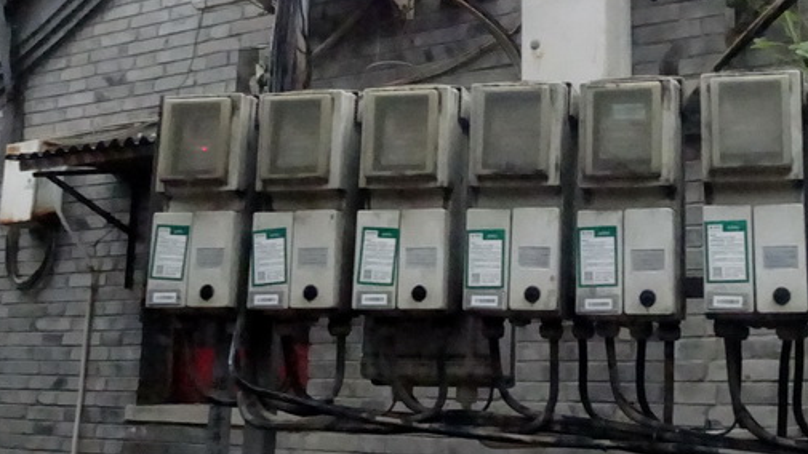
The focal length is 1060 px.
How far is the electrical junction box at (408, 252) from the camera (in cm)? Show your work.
Endpoints: (404, 207), (404, 311)
Physical size ≈ 31.1 cm
Size in pixels = 311 − 207 = 104 px
Depth = focal length × physical size ÷ size in pixels = 1060 × 31.1 ÷ 104 = 317.0 cm
